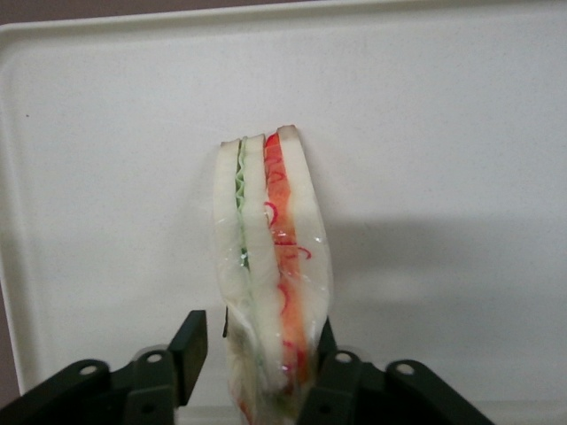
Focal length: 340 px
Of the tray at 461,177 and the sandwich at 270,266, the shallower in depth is the sandwich.
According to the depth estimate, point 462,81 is 0.197 metres from the camera.
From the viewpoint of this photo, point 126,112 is 0.208 metres away.
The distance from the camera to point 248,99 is 0.204 metres.
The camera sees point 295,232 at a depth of 0.144 metres.
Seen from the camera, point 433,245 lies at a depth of 0.211 metres.
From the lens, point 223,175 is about 0.165 metres away.
